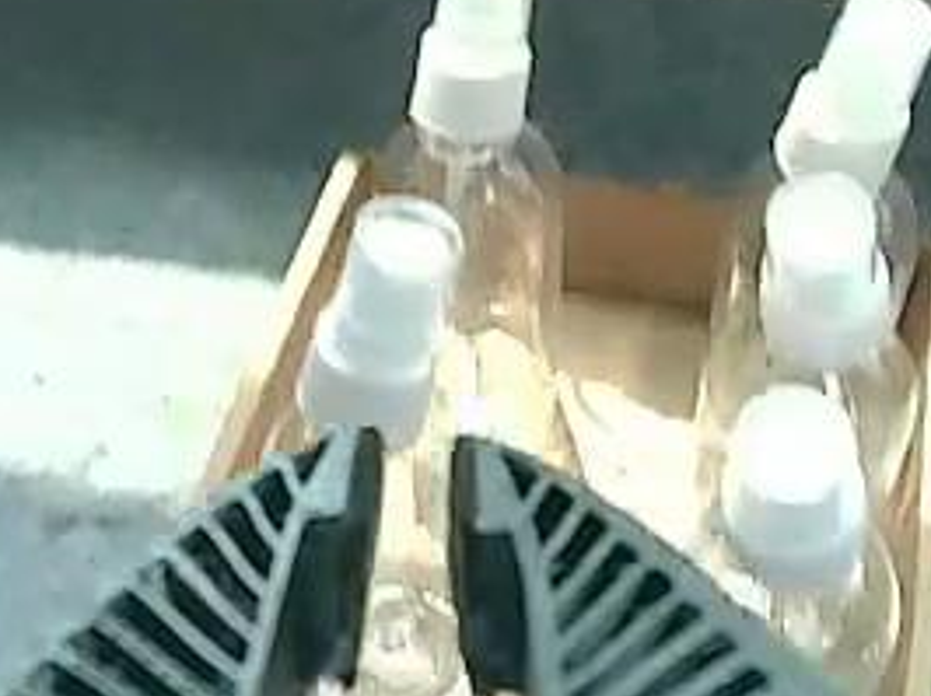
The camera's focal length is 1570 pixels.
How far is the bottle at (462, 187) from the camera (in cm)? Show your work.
Real span: about 3.8 cm
Edges: (386, 187), (561, 187)
Span in the image = 561 - 386 = 175 px
Distance = focal length * real span / span in the image = 1570 * 3.8 / 175 = 34.1 cm
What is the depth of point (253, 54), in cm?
48.9
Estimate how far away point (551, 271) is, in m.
0.353
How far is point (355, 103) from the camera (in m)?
0.474
